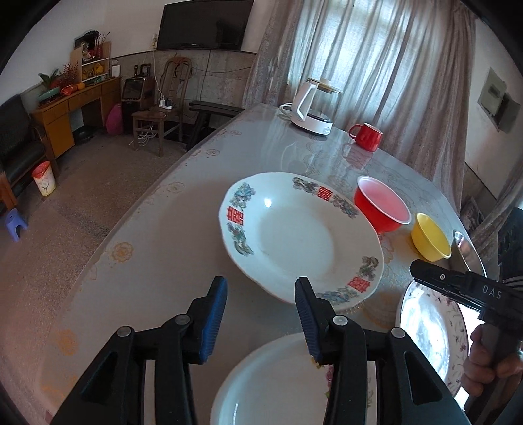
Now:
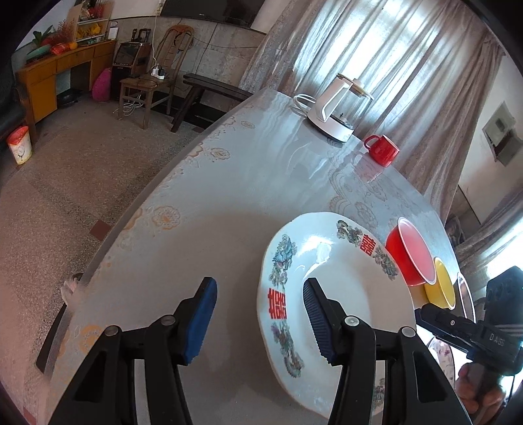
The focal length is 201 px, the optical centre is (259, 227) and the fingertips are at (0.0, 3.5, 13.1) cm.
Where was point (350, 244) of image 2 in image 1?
[307, 193]
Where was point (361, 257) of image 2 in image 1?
[319, 202]
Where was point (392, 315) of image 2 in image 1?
[357, 248]
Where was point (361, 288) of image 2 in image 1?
[323, 225]
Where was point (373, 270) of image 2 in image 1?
[332, 211]
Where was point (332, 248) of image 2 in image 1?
[291, 197]
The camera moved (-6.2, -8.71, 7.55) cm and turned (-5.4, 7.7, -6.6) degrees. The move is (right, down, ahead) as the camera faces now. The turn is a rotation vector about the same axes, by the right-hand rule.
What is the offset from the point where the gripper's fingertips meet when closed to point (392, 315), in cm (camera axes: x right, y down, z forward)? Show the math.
Same point in image 1: (357, 248)
Lens distortion: too large to triangulate
Depth by eye ≈ 17.6 cm
Right of the camera ≈ 15.0 cm
Down from the camera ≈ 10.0 cm
From the fingertips = (right, down, depth) - fingertips = (15.0, 10.0, 17.6) - (0.0, 3.5, 13.1) = (15.0, 6.5, 4.5) cm
If I closed now, would that point be between the fingertips? no
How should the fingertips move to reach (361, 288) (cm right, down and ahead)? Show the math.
Same point in image 1: (323, 225)
Lens distortion: too large to triangulate
Depth by eye ≈ 19.7 cm
Right of the camera ≈ 11.3 cm
Down from the camera ≈ 6.8 cm
From the fingertips = (right, down, depth) - fingertips = (11.3, 6.8, 19.7) - (0.0, 3.5, 13.1) = (11.3, 3.3, 6.6) cm
If I closed now, would that point be between the fingertips? no
